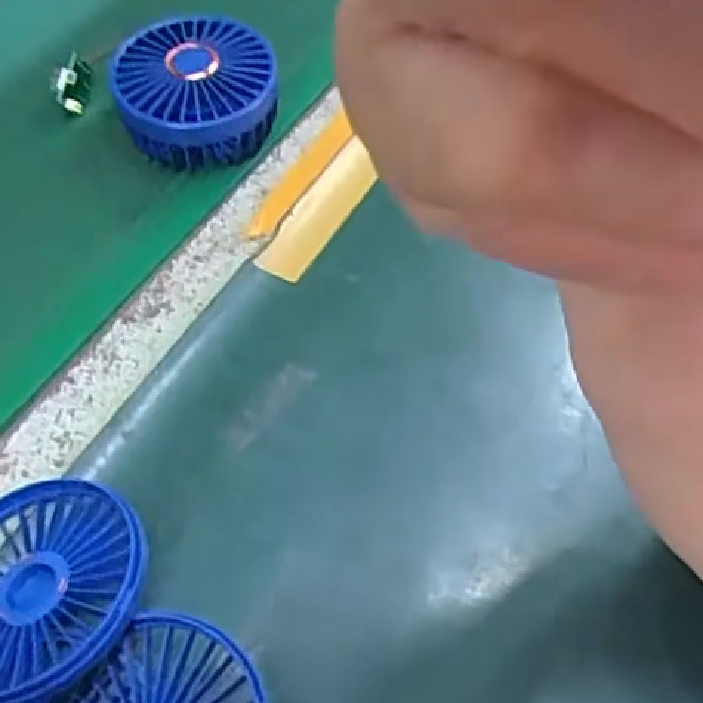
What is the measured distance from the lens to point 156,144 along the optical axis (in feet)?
1.45

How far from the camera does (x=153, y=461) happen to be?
14.14 inches

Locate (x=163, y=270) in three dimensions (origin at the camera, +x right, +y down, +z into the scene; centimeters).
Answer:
(-9.2, -4.0, 41.2)

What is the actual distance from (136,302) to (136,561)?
5.44 inches

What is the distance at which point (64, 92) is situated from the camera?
465 millimetres

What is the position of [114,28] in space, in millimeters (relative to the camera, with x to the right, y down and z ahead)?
(-242, -330, 857)

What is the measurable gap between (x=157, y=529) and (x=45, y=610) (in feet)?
0.18

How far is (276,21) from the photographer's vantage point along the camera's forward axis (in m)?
0.90

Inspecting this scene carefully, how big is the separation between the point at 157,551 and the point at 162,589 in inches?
0.63

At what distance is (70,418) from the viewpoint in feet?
1.21

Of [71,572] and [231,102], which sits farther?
[231,102]

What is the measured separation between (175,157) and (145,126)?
0.02m

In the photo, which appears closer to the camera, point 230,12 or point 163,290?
point 163,290

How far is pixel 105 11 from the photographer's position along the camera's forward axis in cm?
84.9

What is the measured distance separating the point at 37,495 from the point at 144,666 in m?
0.08

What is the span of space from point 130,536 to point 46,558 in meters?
0.04

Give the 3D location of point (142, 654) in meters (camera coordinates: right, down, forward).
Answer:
(-0.075, 0.109, 0.306)

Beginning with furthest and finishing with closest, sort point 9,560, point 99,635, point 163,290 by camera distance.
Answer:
point 163,290 → point 9,560 → point 99,635

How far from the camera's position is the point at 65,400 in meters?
0.37

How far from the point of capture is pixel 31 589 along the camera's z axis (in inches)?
12.27

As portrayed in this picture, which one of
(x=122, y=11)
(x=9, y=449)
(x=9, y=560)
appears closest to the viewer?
(x=9, y=560)

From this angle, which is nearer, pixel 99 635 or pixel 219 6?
pixel 99 635

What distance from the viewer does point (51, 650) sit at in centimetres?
29.5
